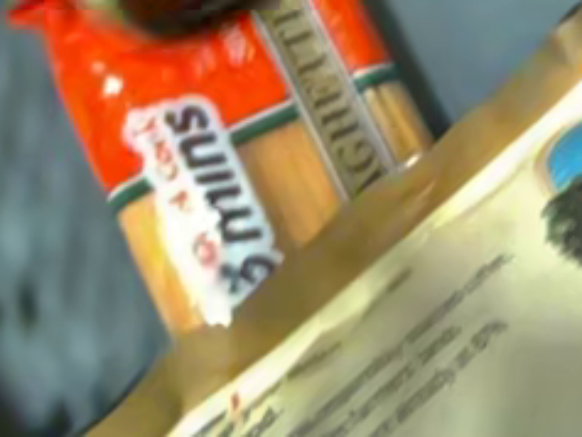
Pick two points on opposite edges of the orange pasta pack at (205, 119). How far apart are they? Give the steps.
Real size ≈ 8.7 cm
Opposite edges: (96, 175), (374, 34)
Size in the image = √((374 - 96)² + (175 - 34)²) = 312 px
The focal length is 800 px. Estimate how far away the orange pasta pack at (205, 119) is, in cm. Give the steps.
Distance from the camera = focal length × real size / size in the image = 800 × 8.7 / 312 = 22.3 cm
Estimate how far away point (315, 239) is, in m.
0.200
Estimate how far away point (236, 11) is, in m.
0.212
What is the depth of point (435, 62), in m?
0.244
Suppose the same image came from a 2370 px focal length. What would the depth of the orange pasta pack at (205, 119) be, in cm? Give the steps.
Distance from the camera = focal length × real size / size in the image = 2370 × 8.7 / 312 = 66.1 cm
